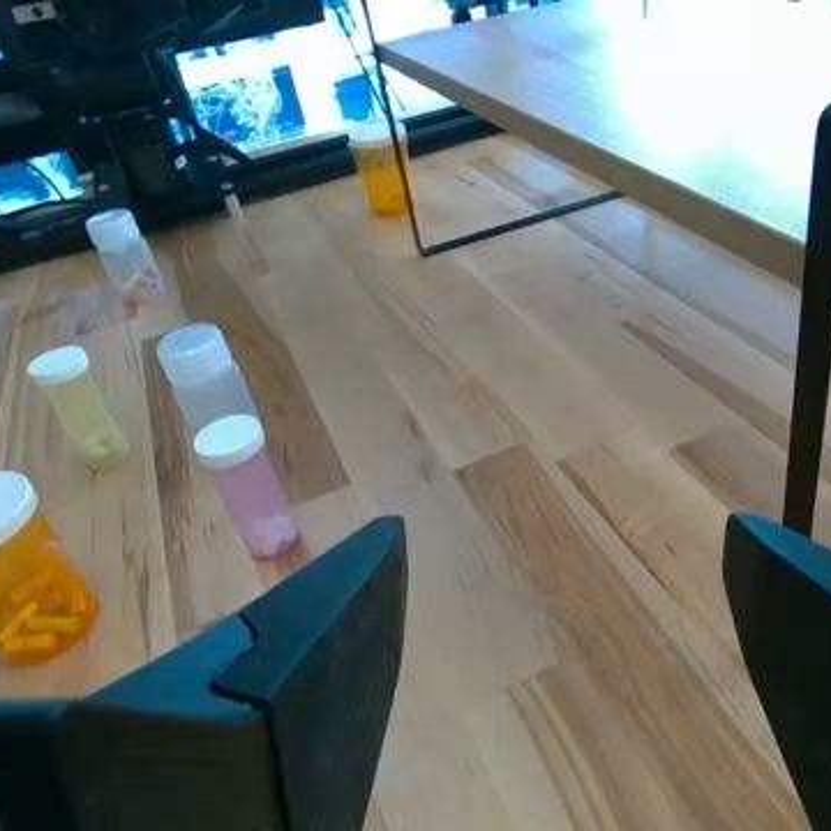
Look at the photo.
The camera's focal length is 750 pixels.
Which side is the pink bottle near (231, 437) on compared to the yellowish bottle near (63, 377) in the image, right or left?
right
Is the pink bottle near (231, 437) too big across to fit between gripper fingers set to 1.2cm?
Yes.
